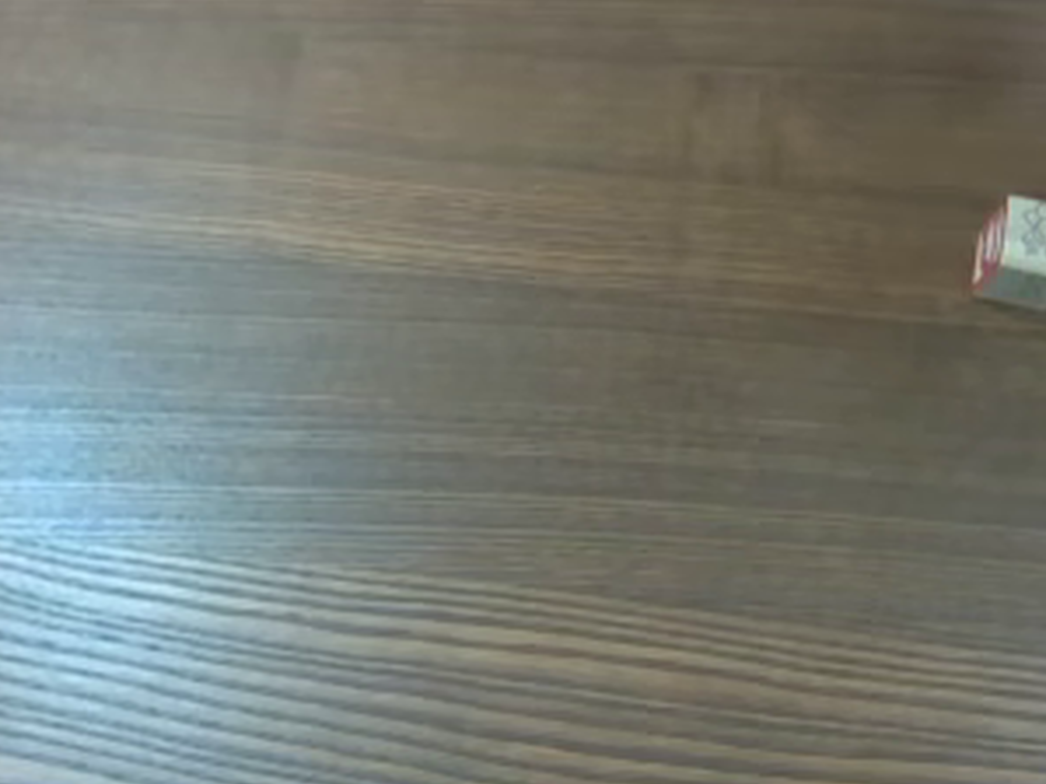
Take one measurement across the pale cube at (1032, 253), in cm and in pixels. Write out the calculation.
Physical size ~ 3.7 cm
Endpoints: (1022, 304), (1042, 205)
Apparent size = sqrt((1042 - 1022)**2 + (304 - 205)**2) = 101 px
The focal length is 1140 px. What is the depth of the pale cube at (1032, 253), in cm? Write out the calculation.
Distance from the camera = focal length * physical size / apparent size = 1140 * 3.7 / 101 = 41.8 cm
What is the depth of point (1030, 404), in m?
0.429
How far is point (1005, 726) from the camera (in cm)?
39.6
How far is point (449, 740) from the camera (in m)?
0.391
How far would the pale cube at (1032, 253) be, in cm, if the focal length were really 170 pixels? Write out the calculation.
Distance from the camera = focal length * physical size / apparent size = 170 * 3.7 / 101 = 6.2 cm
